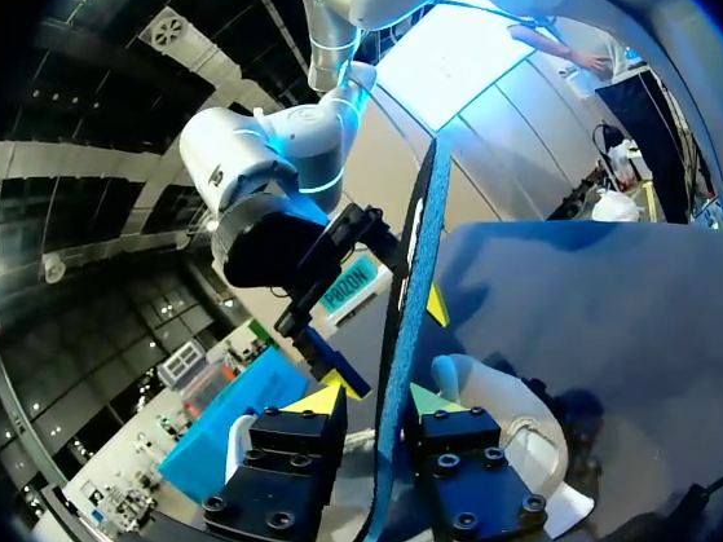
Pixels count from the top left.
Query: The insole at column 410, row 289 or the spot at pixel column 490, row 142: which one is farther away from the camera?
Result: the spot at pixel column 490, row 142
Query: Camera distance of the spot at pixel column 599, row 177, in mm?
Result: about 1601 mm
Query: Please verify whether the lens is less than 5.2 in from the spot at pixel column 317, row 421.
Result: yep
